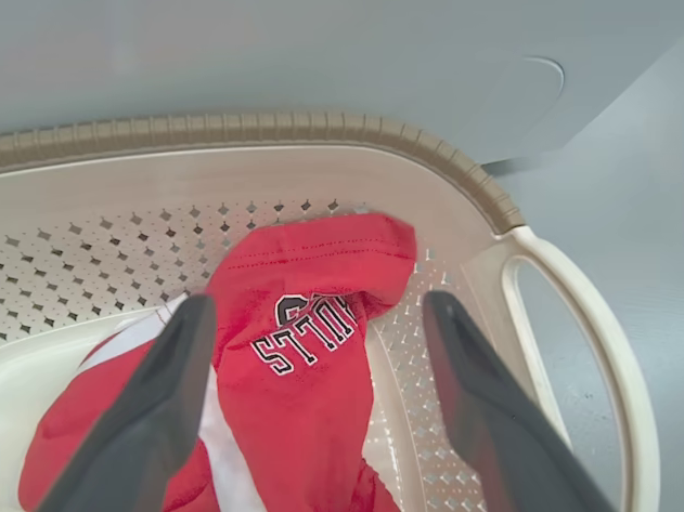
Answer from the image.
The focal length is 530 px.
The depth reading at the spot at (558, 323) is 372 millimetres.
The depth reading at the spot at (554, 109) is 278 millimetres.
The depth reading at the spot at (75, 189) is 186 millimetres.
